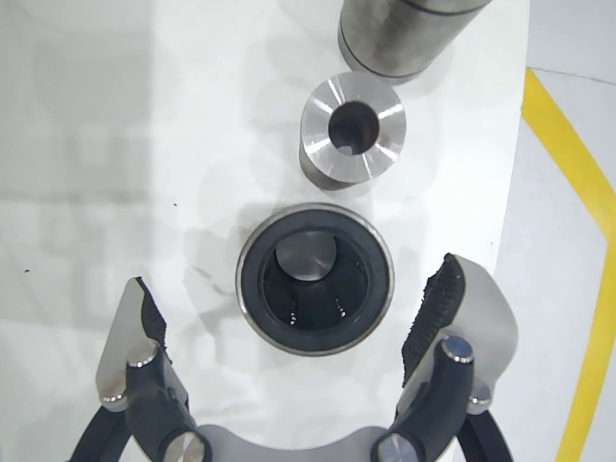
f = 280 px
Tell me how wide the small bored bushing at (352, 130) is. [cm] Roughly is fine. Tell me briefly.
Just about 4 cm.
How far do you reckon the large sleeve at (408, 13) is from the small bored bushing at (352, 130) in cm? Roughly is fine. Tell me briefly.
approx 4 cm
